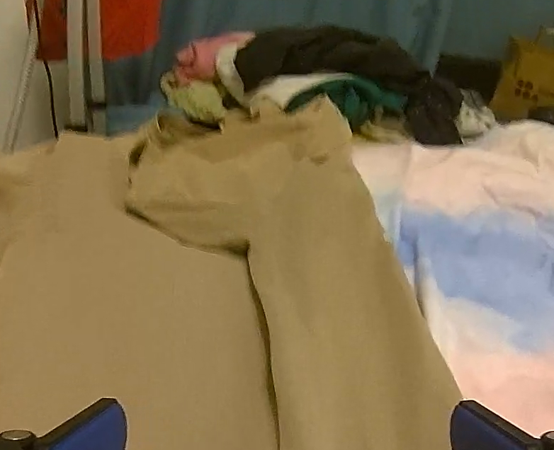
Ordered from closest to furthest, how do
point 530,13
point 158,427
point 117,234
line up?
point 158,427 → point 117,234 → point 530,13

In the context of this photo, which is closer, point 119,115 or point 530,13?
point 119,115

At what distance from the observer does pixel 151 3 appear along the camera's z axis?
1101mm

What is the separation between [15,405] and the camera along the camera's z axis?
27.4 cm

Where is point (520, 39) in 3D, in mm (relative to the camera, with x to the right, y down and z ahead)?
(806, -642, 1565)

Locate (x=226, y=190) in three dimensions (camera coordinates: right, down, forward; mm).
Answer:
(-52, -35, 537)

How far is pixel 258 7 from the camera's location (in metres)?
1.504

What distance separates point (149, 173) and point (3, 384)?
266 mm

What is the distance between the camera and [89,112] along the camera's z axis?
1087 mm

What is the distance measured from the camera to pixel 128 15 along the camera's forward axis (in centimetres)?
111.1

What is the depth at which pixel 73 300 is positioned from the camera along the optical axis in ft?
1.167

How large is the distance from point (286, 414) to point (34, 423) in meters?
0.149

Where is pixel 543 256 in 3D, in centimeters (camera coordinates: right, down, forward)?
(28.2, 2.8, 50.9)

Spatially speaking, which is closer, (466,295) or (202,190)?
(466,295)

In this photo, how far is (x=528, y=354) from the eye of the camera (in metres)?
0.372

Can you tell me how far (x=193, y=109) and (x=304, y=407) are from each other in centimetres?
111.1

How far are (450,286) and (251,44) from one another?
3.006 ft

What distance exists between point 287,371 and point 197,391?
57 millimetres

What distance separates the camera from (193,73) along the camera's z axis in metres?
1.325

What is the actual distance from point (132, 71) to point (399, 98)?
2.458ft

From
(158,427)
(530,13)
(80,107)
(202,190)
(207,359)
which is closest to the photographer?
(158,427)

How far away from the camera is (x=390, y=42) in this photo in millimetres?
1256

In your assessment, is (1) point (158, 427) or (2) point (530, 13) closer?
(1) point (158, 427)
